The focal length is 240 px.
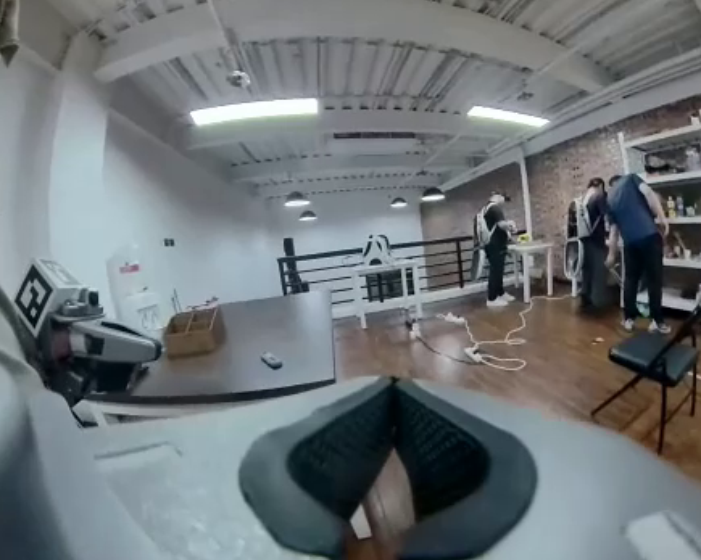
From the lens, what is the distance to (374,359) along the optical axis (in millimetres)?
2133

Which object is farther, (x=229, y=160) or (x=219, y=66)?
(x=229, y=160)

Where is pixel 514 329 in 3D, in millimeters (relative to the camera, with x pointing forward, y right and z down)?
(2020, 1565, 501)

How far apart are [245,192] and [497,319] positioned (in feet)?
15.994

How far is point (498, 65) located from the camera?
1.746 metres

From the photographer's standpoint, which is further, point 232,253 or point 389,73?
point 232,253

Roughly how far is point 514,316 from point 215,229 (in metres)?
4.381

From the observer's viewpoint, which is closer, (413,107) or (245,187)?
(413,107)

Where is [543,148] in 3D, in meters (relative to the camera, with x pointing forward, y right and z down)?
(2.647, 2.818, -1.964)

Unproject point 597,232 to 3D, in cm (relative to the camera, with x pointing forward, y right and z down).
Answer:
(169.7, 246.2, -45.8)

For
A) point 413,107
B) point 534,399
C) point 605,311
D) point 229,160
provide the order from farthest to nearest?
point 229,160, point 413,107, point 605,311, point 534,399

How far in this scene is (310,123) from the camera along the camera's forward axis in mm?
2796

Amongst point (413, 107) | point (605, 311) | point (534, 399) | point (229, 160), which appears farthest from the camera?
point (229, 160)

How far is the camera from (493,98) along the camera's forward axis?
7.871 feet

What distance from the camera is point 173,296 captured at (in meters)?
2.660

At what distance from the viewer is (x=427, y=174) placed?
4405 mm

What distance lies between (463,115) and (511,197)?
5.478ft

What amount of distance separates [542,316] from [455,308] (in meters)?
1.084

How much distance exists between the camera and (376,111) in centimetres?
281.1

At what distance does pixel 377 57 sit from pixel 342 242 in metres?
3.250

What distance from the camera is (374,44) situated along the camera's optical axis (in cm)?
165.6

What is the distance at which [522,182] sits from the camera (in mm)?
3192

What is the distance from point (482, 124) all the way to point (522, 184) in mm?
1209
